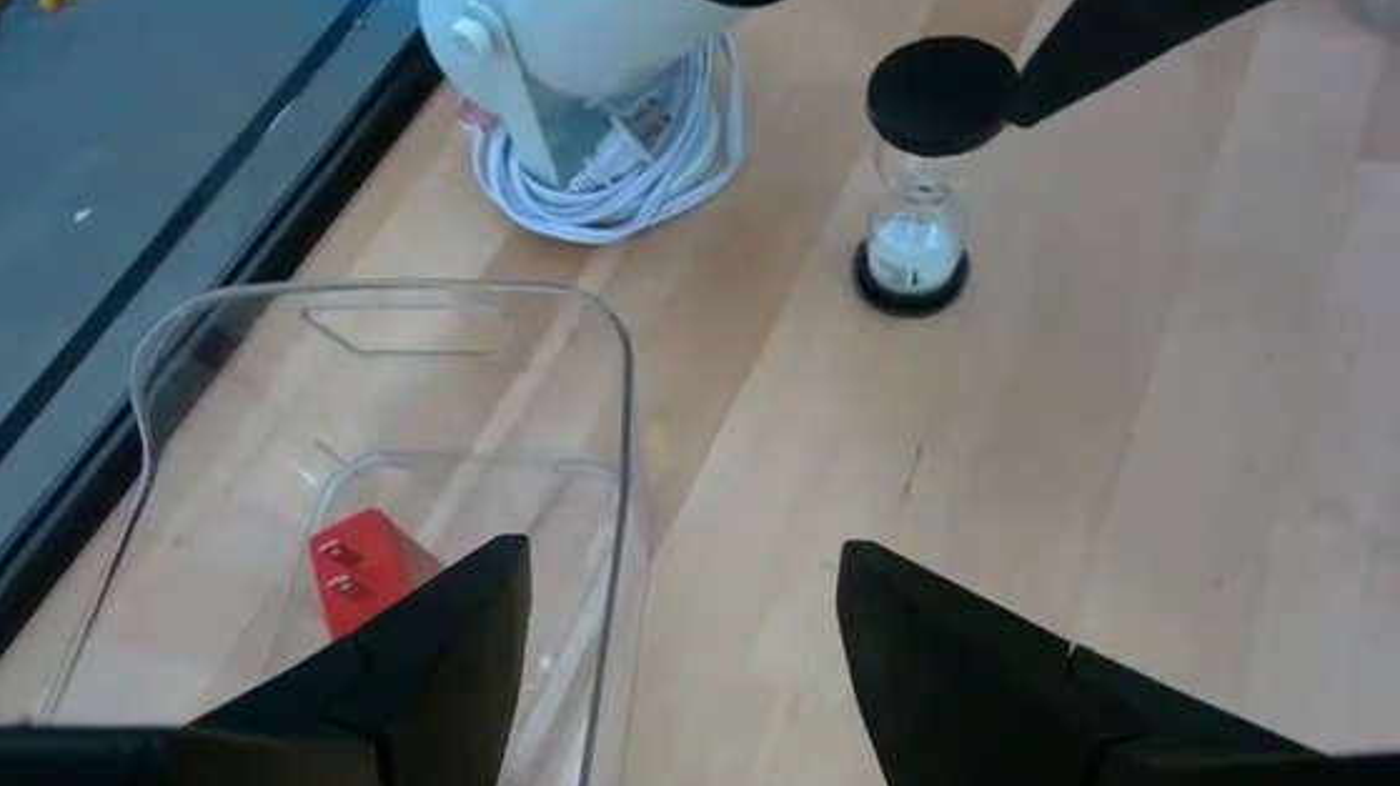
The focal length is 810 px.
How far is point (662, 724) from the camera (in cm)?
28.2
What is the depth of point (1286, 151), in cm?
33.6
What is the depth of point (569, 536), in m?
0.320
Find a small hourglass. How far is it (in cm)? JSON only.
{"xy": [940, 86], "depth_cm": 26.1}
